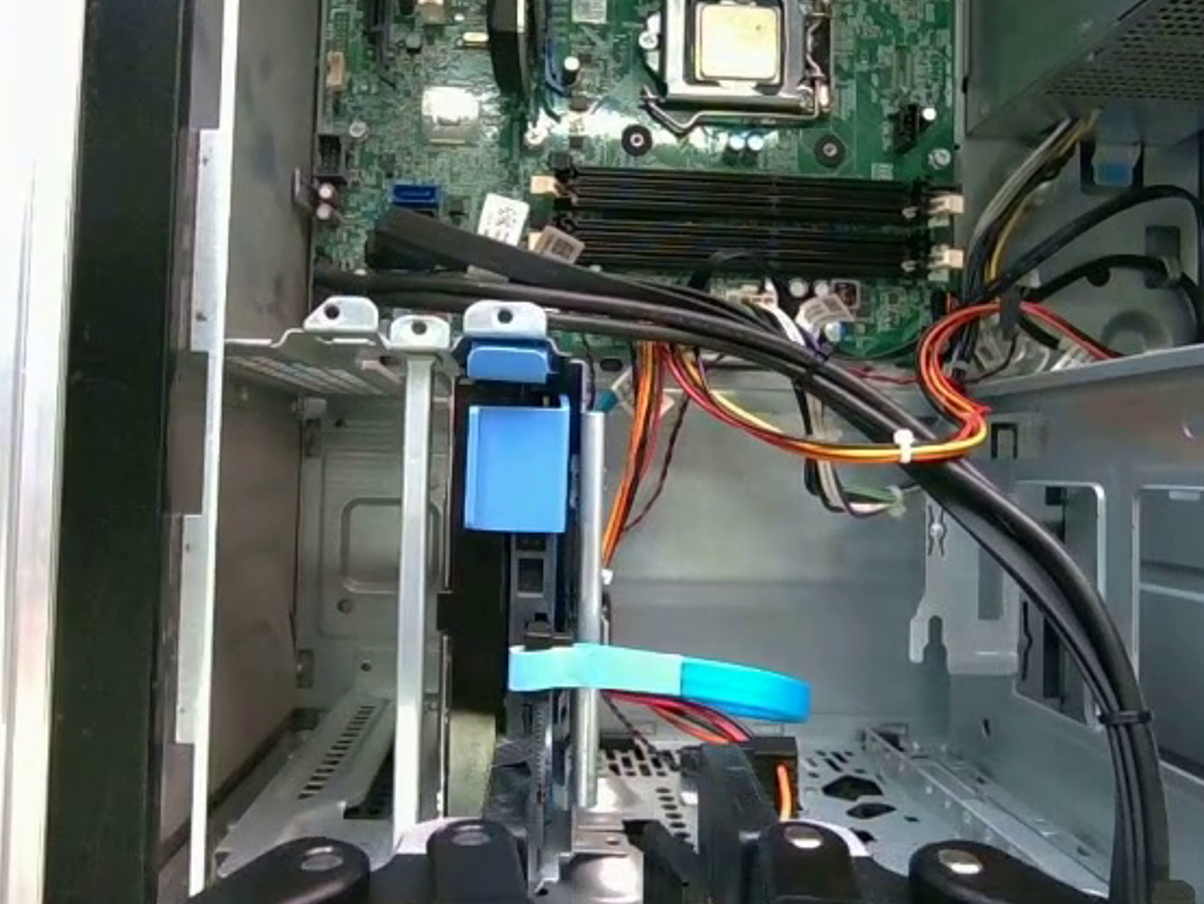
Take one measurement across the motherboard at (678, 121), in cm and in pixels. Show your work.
Actual span: about 24.5 cm
Edges: (319, 104), (955, 135)
Apparent span = sqrt((955 - 319)^2 + (135 - 104)^2) = 637 px
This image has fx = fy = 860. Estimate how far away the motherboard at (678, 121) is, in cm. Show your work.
Distance from the camera = focal length * actual span / apparent span = 860 * 24.5 / 637 = 33.1 cm
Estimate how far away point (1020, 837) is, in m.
0.238
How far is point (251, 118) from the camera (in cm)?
24.3
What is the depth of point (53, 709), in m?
0.157
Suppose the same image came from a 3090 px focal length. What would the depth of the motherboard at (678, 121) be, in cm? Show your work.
Distance from the camera = focal length * actual span / apparent span = 3090 * 24.5 / 637 = 118.8 cm
